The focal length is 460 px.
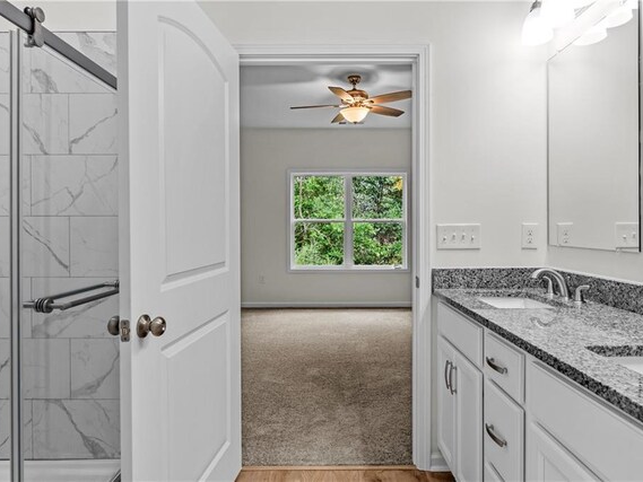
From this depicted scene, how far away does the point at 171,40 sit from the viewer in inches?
58.3

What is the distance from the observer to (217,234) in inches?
72.9

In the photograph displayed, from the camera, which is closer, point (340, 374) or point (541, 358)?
point (541, 358)

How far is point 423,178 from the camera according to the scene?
7.09ft

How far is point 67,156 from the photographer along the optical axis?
191 centimetres

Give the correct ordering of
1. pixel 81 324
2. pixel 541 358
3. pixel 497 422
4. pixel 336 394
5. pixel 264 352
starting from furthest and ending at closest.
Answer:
pixel 264 352 > pixel 336 394 > pixel 81 324 > pixel 497 422 > pixel 541 358

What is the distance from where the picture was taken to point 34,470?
1.83 meters

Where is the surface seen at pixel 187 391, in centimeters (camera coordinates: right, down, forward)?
(-46, 52, 159)

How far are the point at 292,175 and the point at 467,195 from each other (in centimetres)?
468

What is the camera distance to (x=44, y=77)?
1819mm

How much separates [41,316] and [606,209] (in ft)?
7.40

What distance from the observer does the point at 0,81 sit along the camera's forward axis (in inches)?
69.3

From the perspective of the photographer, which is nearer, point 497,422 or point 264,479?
point 497,422

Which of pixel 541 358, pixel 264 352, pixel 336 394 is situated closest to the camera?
pixel 541 358

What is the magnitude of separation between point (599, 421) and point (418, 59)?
1.74 metres

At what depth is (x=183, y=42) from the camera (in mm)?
1562

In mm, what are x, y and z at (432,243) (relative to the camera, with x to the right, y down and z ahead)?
(524, 11, 2171)

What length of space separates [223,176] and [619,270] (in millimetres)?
1583

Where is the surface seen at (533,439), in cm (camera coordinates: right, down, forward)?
(55, 52, 118)

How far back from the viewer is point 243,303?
262 inches

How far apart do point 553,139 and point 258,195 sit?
493cm

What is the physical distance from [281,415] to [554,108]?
2.21 metres
